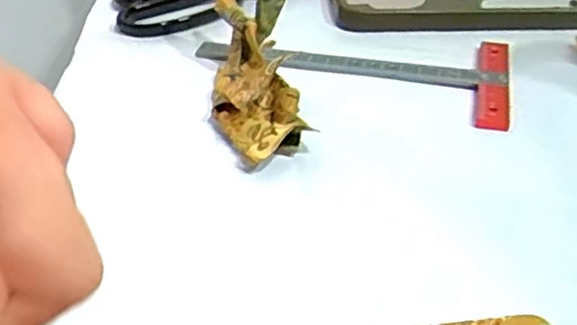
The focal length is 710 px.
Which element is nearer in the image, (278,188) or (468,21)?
(278,188)

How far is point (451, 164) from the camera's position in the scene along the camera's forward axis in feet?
1.077

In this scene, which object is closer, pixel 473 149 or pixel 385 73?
pixel 473 149

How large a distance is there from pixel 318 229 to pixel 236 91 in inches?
3.12

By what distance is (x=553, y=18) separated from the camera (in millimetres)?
426

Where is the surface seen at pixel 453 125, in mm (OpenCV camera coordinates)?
(80, -18, 347)

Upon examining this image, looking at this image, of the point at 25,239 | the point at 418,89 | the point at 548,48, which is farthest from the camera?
the point at 548,48

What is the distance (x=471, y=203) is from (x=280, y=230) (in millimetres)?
83

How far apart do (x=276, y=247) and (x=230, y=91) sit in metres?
0.081

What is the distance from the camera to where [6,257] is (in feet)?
0.518

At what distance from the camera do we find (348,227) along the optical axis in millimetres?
310

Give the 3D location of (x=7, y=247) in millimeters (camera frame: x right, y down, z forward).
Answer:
(-62, 19, 156)

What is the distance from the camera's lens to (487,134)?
336 millimetres

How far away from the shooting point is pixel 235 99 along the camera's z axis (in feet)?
1.095

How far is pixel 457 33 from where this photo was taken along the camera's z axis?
16.81 inches

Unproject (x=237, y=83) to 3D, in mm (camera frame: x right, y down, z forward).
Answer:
(-25, -39, 346)

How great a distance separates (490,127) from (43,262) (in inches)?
9.29

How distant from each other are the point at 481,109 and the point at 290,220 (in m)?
0.113

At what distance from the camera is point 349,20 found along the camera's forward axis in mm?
428

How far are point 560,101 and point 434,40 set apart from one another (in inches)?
3.85

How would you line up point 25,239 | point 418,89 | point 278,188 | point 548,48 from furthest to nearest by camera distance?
point 548,48, point 418,89, point 278,188, point 25,239

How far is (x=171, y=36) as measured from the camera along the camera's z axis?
0.424 meters

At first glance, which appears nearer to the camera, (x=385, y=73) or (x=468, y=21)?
(x=385, y=73)
